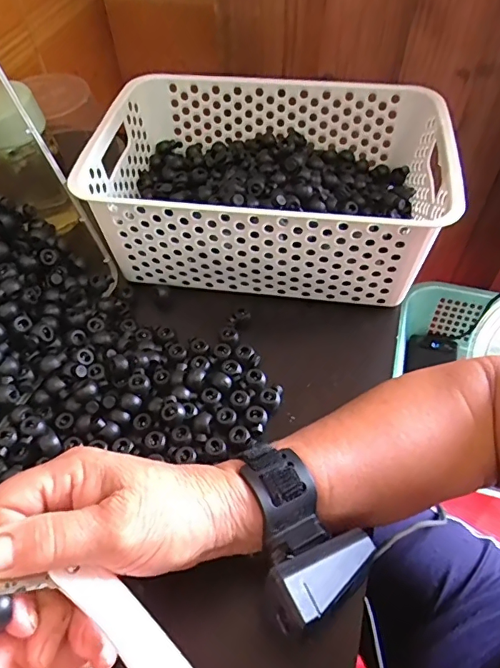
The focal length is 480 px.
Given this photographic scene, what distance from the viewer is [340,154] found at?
20.83 inches

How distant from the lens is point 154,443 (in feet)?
1.186

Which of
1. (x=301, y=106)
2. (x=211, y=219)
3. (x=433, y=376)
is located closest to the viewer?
(x=433, y=376)

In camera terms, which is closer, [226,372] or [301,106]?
[226,372]

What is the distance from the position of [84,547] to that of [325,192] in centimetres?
36.9

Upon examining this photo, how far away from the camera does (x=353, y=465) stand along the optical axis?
0.934ft

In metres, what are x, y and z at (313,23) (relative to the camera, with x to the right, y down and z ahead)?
(0.070, -0.343, 0.536)

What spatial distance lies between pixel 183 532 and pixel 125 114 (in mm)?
405

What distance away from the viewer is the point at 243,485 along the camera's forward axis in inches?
10.27

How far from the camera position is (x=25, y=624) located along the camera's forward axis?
21.3 cm

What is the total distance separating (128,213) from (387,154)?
0.976ft

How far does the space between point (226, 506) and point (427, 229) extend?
0.239 m

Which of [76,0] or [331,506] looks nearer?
[331,506]

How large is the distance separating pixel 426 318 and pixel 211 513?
0.581m

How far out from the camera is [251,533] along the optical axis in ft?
0.841

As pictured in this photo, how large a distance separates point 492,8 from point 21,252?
0.573 metres

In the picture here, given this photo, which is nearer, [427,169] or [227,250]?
[227,250]

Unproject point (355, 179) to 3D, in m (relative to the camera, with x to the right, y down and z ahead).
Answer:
(0.108, -0.159, 0.497)

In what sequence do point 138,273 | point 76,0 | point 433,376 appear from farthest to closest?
point 76,0, point 138,273, point 433,376

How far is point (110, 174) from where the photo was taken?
44.8 cm

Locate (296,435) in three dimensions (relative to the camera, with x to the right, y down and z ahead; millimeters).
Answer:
(29, 63, 301)

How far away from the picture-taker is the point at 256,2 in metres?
0.517

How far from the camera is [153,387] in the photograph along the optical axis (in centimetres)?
39.2
